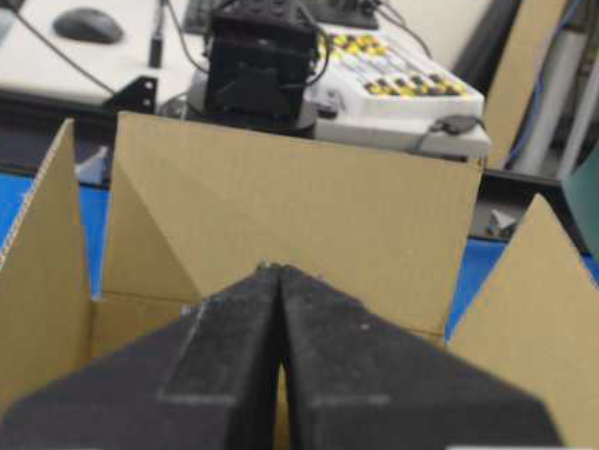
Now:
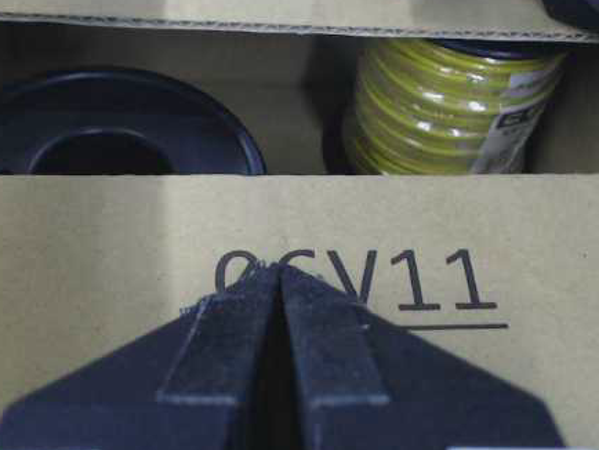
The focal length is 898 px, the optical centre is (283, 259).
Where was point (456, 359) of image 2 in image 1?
on the gripper
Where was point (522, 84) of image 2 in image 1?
out of view
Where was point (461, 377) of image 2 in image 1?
on the gripper
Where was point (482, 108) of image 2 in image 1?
out of view
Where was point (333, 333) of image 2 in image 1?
on the gripper
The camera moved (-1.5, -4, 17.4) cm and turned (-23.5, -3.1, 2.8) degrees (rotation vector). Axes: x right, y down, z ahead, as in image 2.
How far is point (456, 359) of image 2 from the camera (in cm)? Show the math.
Match in image 1: it moves with the camera, so can't triangulate
Estimated depth ~ 10.5 cm
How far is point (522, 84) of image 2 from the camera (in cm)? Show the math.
Match in image 1: out of view, so can't triangulate
Estimated depth ~ 27.4 cm
